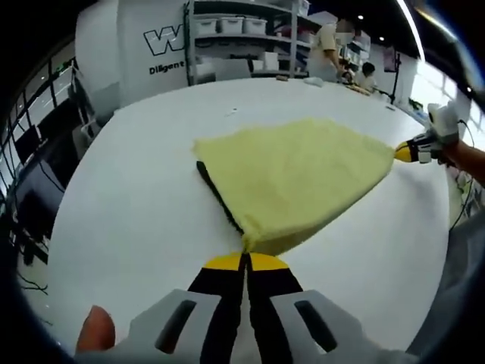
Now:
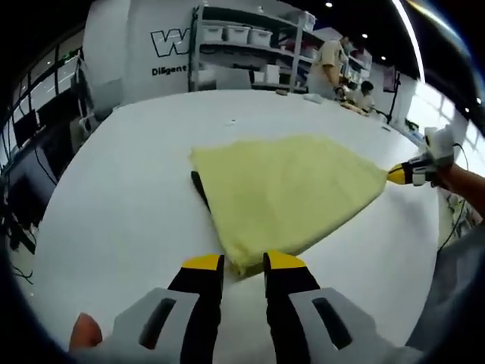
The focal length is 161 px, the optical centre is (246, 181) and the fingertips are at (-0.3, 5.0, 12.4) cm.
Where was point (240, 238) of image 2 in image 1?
[253, 216]
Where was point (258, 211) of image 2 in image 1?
[266, 196]
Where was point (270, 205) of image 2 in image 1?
[278, 190]
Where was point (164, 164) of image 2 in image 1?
[169, 158]
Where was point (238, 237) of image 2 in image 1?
[250, 215]
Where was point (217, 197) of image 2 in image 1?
[225, 182]
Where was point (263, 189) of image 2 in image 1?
[269, 174]
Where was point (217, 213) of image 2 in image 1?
[227, 197]
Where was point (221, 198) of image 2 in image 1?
[228, 185]
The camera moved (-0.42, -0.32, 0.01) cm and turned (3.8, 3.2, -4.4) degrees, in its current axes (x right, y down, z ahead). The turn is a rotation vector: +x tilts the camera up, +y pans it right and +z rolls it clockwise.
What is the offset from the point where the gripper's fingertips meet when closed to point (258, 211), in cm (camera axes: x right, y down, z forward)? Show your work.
Same point in image 1: (266, 196)
Lens distortion: small
Corrected for the turn = (266, 196) rotated by (-3.8, -3.2, 4.4) degrees = (255, 208)
Shift in x = 255 - 258 = -3 px, too small to triangulate
Estimated depth ≈ 17.9 cm
Right of the camera = (x - centre x) × depth / focal length = (258 - 246) × 17.9 / 161 = 1.3 cm
Down from the camera = (y - centre y) × depth / focal length = (211 - 181) × 17.9 / 161 = 3.3 cm
From the fingertips = (right, down, depth) - fingertips = (1.3, 3.3, 17.9) - (-0.3, 5.0, 12.4) = (1.6, -1.7, 5.5) cm
Between the fingers? no
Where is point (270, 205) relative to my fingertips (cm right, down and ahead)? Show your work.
Same point in image 1: (278, 190)
Lens distortion: small
Corrected for the turn = (278, 190) rotated by (-3.8, -3.2, 4.4) degrees = (268, 203)
Shift in x = 268 - 270 = -2 px, too small to triangulate
Estimated depth ≈ 18.7 cm
Right of the camera = (x - centre x) × depth / focal length = (270 - 246) × 18.7 / 161 = 2.8 cm
Down from the camera = (y - centre y) × depth / focal length = (205 - 181) × 18.7 / 161 = 2.8 cm
From the fingertips = (right, down, depth) - fingertips = (2.8, 2.8, 18.7) - (-0.3, 5.0, 12.4) = (3.1, -2.2, 6.3) cm
Between the fingers? no
